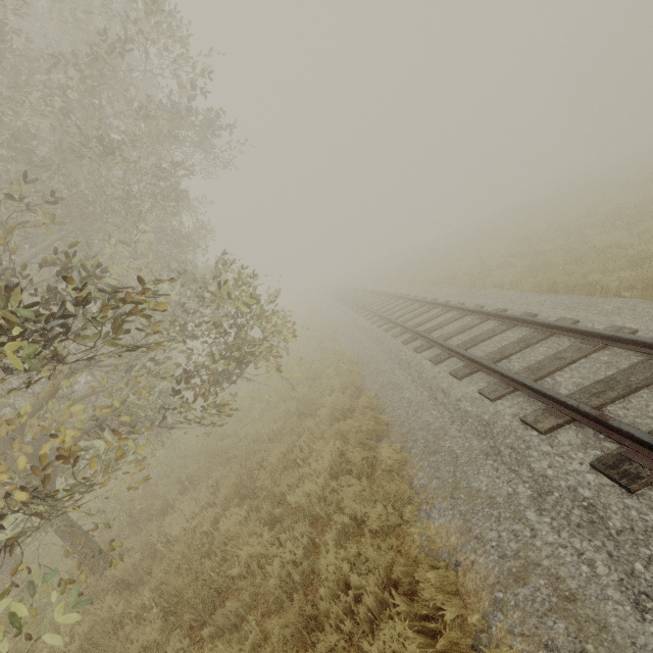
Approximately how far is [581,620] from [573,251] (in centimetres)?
1214

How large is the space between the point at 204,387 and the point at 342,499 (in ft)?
11.0

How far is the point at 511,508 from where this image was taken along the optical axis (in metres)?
3.46

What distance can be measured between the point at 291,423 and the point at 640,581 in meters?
7.53

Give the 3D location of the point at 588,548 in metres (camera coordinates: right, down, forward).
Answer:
(2.25, 1.90, 2.80)

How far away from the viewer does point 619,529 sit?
2.73 m

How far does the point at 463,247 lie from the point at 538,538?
23.4 m

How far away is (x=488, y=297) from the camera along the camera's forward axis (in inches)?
413

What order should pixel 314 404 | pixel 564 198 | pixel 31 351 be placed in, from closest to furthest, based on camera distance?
pixel 31 351 → pixel 314 404 → pixel 564 198

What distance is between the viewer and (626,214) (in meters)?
12.0

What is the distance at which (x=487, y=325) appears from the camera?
794 centimetres

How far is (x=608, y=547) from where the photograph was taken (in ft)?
8.88

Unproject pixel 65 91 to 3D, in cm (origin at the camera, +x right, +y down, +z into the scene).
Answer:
(-497, -449, 623)

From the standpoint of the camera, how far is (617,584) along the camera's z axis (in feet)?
8.19

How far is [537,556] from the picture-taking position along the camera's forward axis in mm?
2920

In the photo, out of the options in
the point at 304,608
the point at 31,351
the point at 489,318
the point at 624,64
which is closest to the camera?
the point at 31,351

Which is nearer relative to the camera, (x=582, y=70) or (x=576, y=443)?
(x=576, y=443)

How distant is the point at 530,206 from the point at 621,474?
32.5m

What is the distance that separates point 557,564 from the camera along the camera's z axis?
9.17ft

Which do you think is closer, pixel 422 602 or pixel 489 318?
pixel 422 602

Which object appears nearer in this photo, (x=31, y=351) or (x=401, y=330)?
(x=31, y=351)

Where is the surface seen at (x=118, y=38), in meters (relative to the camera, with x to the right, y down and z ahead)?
(-3.93, -5.46, 6.18)

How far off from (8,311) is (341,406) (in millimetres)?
6820
